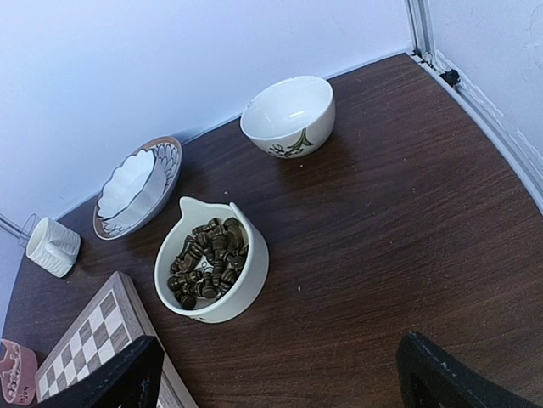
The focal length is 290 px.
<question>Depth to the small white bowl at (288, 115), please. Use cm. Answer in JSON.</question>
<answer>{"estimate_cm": 36.8}</answer>
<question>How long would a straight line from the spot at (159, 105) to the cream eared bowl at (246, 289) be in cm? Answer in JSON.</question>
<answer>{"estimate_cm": 37.4}</answer>
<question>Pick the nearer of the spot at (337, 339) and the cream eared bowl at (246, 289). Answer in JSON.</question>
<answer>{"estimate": "spot at (337, 339)"}</answer>
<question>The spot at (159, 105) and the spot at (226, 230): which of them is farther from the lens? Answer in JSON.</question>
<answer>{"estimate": "spot at (159, 105)"}</answer>
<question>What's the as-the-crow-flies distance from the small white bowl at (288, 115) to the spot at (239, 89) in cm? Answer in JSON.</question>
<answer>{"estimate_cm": 15.0}</answer>
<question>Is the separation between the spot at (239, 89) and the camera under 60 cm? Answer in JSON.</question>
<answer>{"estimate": true}</answer>
